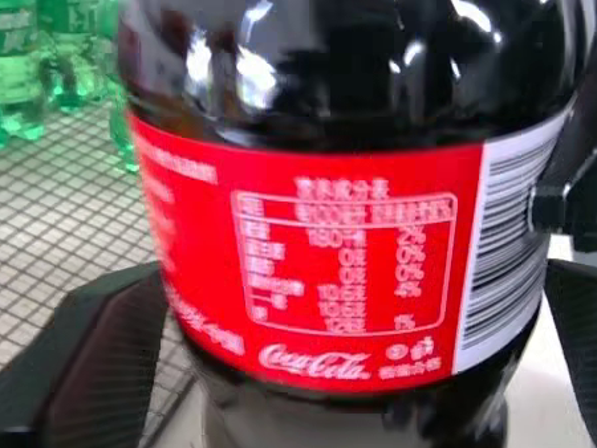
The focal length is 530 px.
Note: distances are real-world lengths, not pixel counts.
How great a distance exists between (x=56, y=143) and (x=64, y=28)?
0.080 meters

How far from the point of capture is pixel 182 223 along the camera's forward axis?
63 mm

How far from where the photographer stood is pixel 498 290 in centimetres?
7.2

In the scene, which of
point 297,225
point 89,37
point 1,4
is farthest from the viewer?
point 89,37

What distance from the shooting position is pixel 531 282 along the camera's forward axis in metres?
0.077

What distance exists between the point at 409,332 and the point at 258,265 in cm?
2.0

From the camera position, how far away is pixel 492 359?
74mm

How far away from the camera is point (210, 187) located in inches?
2.33

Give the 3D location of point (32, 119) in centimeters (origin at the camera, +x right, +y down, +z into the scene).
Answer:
(-18.4, -7.2, 36.2)

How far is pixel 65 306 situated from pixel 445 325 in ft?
0.169

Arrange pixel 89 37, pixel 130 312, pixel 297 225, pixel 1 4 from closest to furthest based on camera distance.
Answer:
pixel 297 225
pixel 130 312
pixel 1 4
pixel 89 37

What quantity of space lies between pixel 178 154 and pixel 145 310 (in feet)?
0.105

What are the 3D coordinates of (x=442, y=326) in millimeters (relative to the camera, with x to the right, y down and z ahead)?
(18, 13, 64)

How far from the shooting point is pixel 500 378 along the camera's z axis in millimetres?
82

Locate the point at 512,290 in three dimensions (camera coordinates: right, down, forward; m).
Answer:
(0.030, 0.009, 0.072)

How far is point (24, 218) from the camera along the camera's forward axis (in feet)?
1.035

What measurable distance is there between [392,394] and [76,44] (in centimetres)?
36.9

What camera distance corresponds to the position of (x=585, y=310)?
0.082 m

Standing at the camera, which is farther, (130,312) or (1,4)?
(1,4)

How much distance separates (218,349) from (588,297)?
0.058 meters

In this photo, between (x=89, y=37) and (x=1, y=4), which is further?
(x=89, y=37)

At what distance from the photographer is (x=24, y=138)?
1.219 ft

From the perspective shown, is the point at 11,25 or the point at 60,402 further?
the point at 11,25
